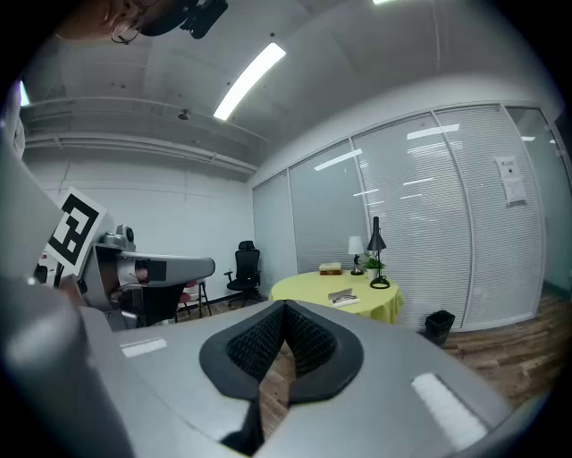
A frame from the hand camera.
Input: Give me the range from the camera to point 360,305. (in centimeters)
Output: It's roughly 62.3 centimeters from the lens.
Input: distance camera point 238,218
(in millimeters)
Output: Depth: 2810 millimeters.
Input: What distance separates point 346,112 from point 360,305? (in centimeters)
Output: That's roughly 231.3 centimeters.
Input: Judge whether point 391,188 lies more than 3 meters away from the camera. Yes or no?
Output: No.
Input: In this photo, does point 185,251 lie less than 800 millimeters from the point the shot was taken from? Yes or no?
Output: No.
